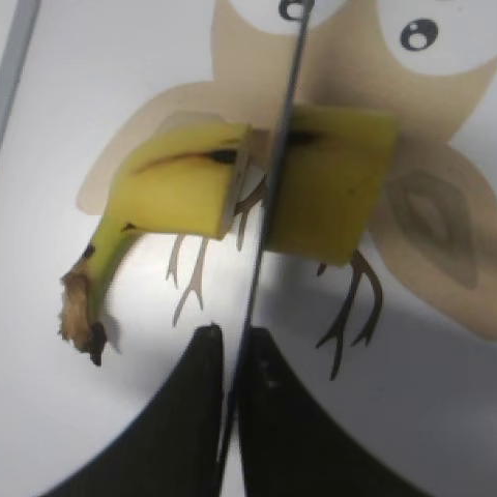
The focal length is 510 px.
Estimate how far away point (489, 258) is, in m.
0.155
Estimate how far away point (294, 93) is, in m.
0.161
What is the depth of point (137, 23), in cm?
16.9
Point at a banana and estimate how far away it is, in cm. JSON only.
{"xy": [179, 181], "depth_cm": 14.0}
